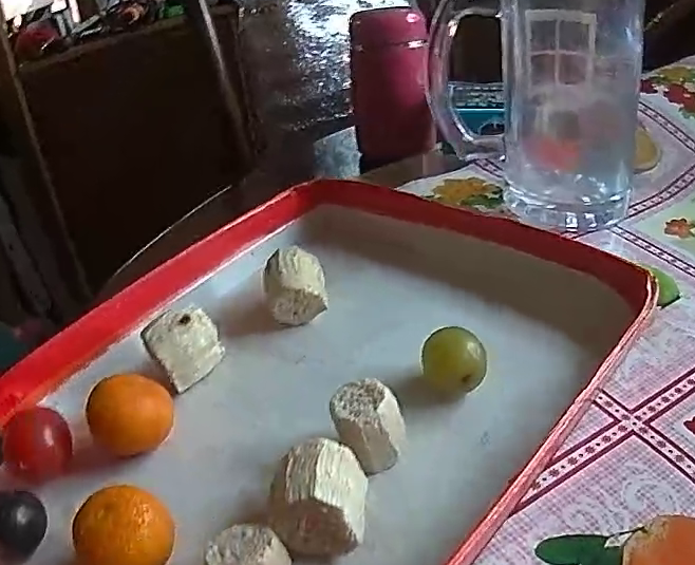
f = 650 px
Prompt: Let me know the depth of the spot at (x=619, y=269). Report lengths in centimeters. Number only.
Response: 27.5

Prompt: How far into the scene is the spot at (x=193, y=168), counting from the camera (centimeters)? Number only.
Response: 123.0

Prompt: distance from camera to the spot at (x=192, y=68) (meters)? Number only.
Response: 1.156

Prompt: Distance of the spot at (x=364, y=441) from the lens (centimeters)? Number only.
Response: 21.4

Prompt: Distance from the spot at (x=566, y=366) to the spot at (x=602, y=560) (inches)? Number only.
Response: 3.7

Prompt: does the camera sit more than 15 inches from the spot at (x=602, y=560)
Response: no

